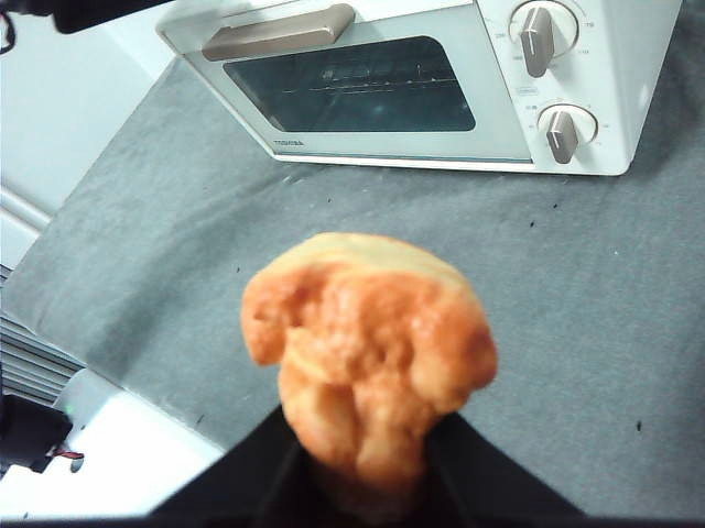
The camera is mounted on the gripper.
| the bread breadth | 4 cm |
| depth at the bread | 8 cm |
